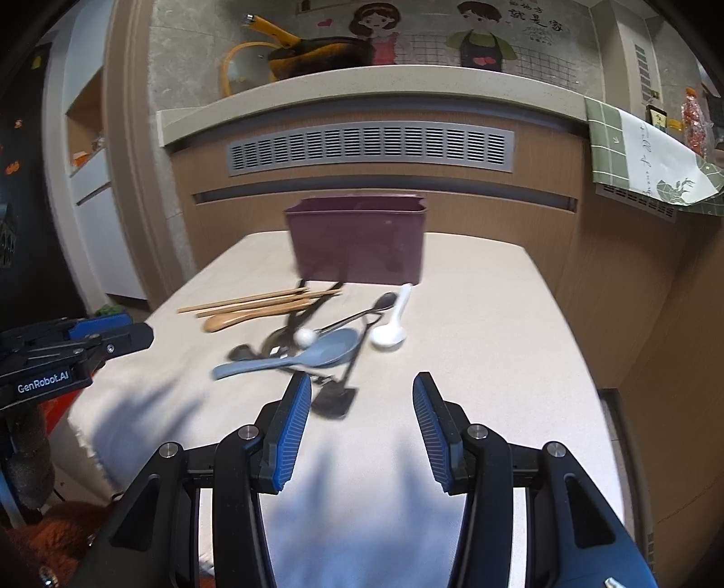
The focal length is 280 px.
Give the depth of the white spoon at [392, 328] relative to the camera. 29.2 centimetres
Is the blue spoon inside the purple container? No, it's on the table
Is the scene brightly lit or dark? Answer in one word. Bright
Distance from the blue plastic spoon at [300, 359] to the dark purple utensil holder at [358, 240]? 16.6 centimetres
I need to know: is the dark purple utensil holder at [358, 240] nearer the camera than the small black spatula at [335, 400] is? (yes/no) No
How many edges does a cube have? Twelve edges
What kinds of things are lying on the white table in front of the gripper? Spoons, wooden utensils, a dark spatula and a purple container
